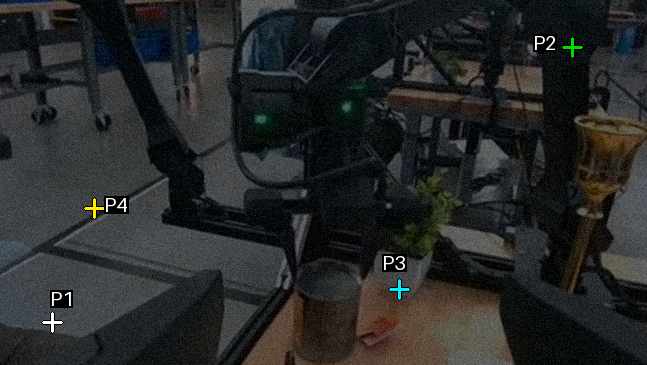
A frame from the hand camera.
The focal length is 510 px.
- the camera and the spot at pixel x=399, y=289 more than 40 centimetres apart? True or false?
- True.
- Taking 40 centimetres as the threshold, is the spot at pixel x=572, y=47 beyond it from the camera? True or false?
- True.
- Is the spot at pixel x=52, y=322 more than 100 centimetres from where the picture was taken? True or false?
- True.
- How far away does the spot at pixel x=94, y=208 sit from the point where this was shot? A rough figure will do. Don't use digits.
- Two hundred seventy centimetres.
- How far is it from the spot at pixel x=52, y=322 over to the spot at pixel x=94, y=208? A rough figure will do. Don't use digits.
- One hundred centimetres.
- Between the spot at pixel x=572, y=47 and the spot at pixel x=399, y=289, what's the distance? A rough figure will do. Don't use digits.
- Thirty-six centimetres.
